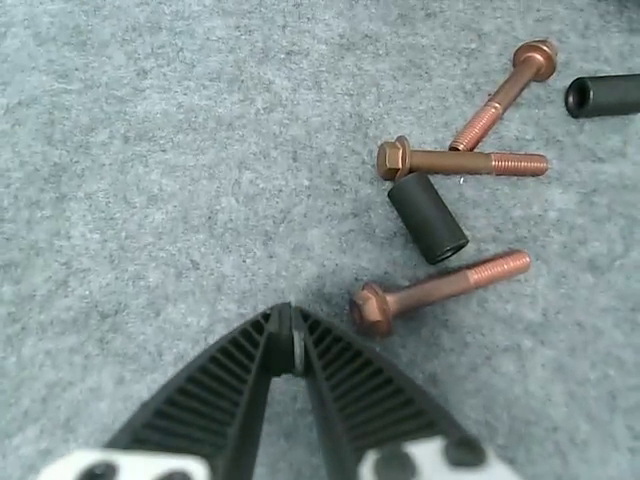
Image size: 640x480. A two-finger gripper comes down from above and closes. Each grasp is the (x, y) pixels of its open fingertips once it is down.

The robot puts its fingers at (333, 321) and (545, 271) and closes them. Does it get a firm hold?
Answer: Yes

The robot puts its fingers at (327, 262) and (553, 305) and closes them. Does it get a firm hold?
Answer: No

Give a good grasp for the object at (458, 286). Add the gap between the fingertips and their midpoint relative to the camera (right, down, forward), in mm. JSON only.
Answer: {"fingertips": [[331, 318], [545, 270]], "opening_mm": 89, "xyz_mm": [48, 21, 175]}

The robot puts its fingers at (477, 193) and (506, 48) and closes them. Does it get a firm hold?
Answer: Yes

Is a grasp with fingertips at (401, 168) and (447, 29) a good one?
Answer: No

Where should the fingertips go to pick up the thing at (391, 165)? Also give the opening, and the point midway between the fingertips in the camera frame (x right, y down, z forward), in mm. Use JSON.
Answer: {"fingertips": [[361, 178], [555, 158]], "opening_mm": 89, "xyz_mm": [62, -32, 198]}

